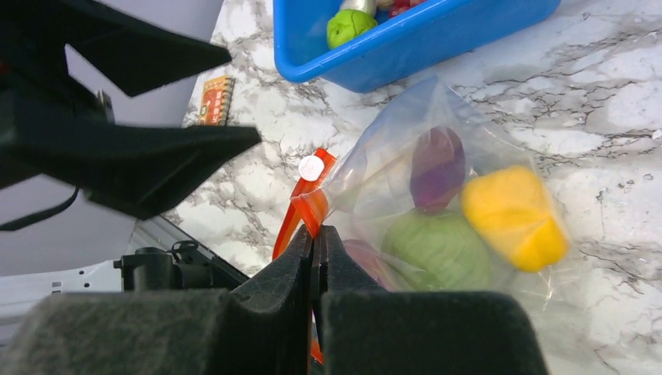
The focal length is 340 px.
is the camera less than 50 mm away from the spot at pixel x=158, y=352 yep
Calculate the distance from the spot at pixel x=158, y=352 to the spot at pixel x=587, y=34. (Unit: millimetres) 424
Estimate how far from the lens the spot at pixel x=83, y=276 is. (Unit: millimetres) 417
Give the depth of the spot at pixel x=222, y=287 relative to the camera. (Unit: millimetres) 541
Compute the depth of the spot at pixel x=220, y=215 in camera coordinates. (Unit: millimetres) 584
I need to know: is the spot at pixel x=587, y=34 over 200 mm from the camera? yep
Estimate, in the real 3D scene, the distance from the spot at pixel x=220, y=215 to the spot at pixel x=222, y=287. (Unit: millimetres) 122
